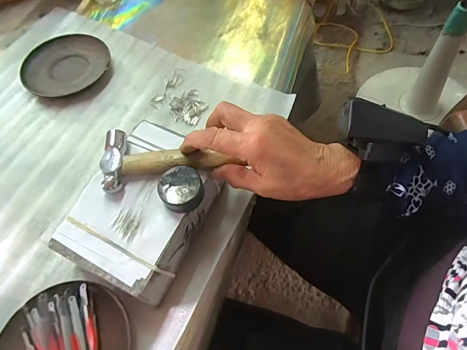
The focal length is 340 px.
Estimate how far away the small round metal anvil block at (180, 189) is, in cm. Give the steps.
Edge pixels: (180, 165), (180, 213)
Real size ≈ 4.3 cm
Size in the image = 213 − 165 = 48 px
Distance = focal length × real size ÷ size in the image = 340 × 4.3 ÷ 48 = 30.5 cm
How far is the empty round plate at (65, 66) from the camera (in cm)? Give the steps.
Edge pixels: (23, 86), (106, 44)
Real size ≈ 12.8 cm
Size in the image = √((106 − 23)² + (86 − 44)²) = 93 px
Distance = focal length × real size ÷ size in the image = 340 × 12.8 ÷ 93 = 46.8 cm
